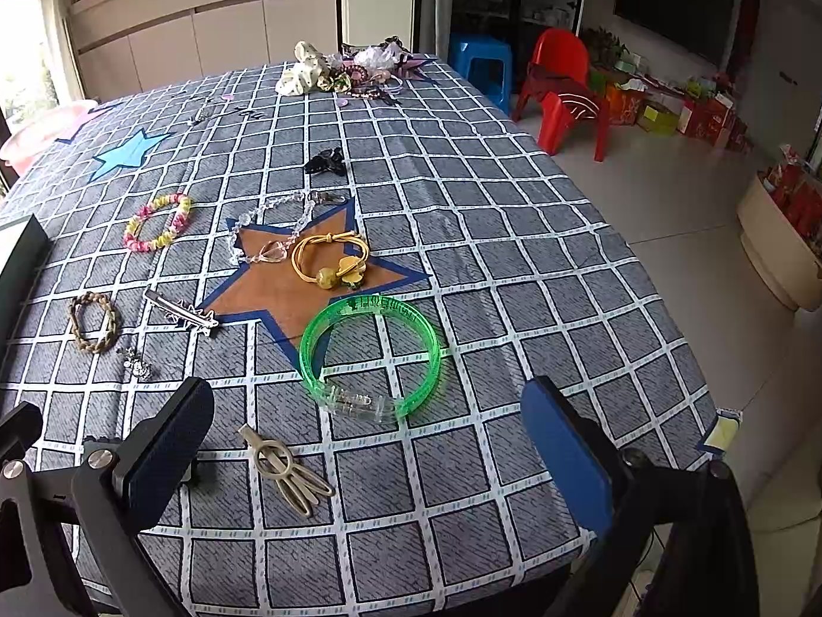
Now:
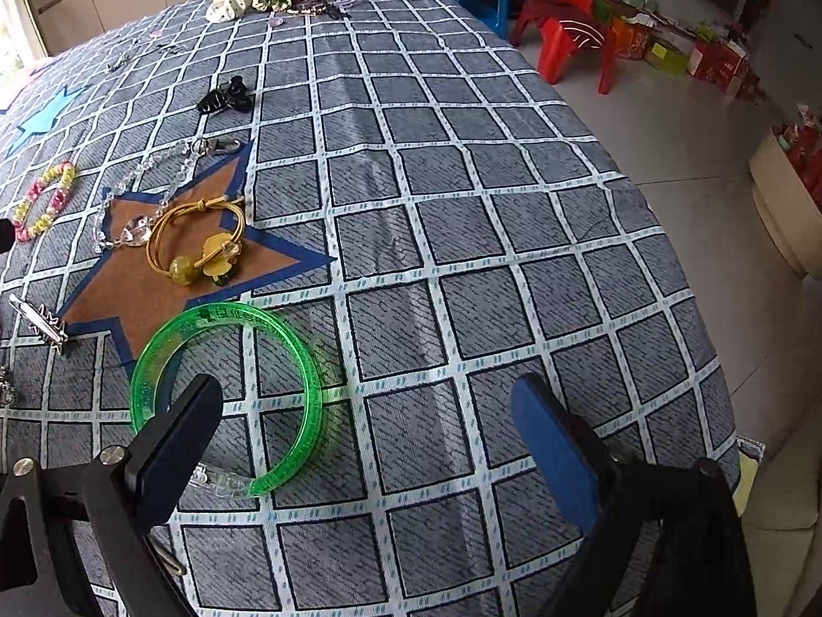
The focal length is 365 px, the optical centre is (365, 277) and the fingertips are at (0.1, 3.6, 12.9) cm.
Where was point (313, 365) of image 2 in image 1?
[434, 334]
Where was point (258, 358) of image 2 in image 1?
[389, 333]
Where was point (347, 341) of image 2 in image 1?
[446, 322]
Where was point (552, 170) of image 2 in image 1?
[559, 223]
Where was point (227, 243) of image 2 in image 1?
[358, 262]
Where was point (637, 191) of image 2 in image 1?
[618, 236]
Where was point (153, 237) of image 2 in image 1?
[295, 256]
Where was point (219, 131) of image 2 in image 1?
[324, 188]
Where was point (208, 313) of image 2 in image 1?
[353, 304]
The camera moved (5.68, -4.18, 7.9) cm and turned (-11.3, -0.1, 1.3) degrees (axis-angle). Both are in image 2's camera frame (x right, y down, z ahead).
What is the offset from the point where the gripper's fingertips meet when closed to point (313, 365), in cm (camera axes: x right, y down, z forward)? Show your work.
Match in image 1: (434, 334)
Lens distortion: small
Corrected for the turn = (434, 334) rotated by (11.3, 0.1, -1.3) degrees = (434, 260)
Disparity in x = 434 − 313 = 121 px
Pixels from centre = 434 − 365 = 69 px
Depth = (focal length × move right − pixels from centre × move ahead) / disparity = (365 × 5.68 − 69 × 7.9) / 121 = (2073.2 − 545.1) / 121 = 1528.1 / 121 = 12.6 cm
Right of the camera = (x − centre x) × depth / focal length = (313 − 365) × 12.6 / 365 = -1.8 cm
Down from the camera = (y − centre y) × depth / focal length = (365 − 277) × 12.6 / 365 = 3.0 cm
From the fingertips = (right, down, depth) − fingertips = (-1.8, 3.0, 12.6) − (0.1, 3.6, 12.9) = (-1.9, -0.6, -0.3) cm
If I closed now, would that point be between the fingertips? yes
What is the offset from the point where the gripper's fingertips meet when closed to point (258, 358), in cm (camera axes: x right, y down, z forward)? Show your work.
Match in image 1: (389, 333)
Lens distortion: small
Corrected for the turn = (389, 333) rotated by (11.3, 0.1, -1.3) degrees = (390, 260)
Disparity in x = 390 − 258 = 132 px
Pixels from centre = 390 − 365 = 25 px
Depth = (focal length × move right − pixels from centre × move ahead) / disparity = (365 × 5.68 − 25 × 7.9) / 132 = (2073.2 − 197.5) / 132 = 1875.7 / 132 = 14.2 cm
Right of the camera ≈ -4.3 cm
Down from the camera ≈ 3.3 cm
From the fingertips = (right, down, depth) − fingertips = (-4.3, 3.3, 14.2) − (0.1, 3.6, 12.9) = (-4.4, -0.3, 1.3) cm
If I closed now, would that point be between the fingertips? maybe
